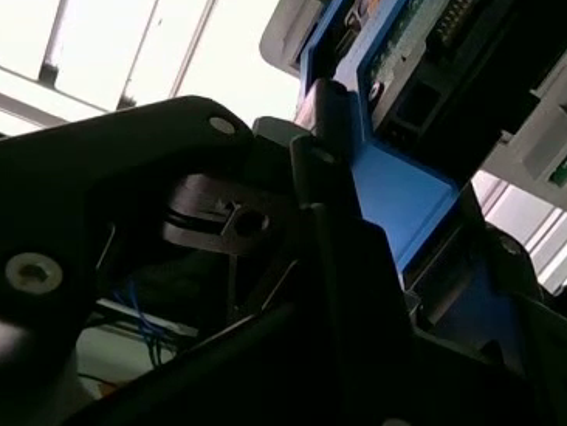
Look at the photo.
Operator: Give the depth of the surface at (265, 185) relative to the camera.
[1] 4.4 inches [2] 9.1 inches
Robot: 1
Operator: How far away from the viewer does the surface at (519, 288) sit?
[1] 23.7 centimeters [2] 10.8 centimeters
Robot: 2
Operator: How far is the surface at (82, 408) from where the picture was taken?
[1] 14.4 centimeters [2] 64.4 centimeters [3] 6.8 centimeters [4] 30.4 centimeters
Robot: 3
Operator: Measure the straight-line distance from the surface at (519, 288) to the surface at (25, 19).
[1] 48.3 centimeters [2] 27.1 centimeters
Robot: 2
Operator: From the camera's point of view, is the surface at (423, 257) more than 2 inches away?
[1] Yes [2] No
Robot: 1
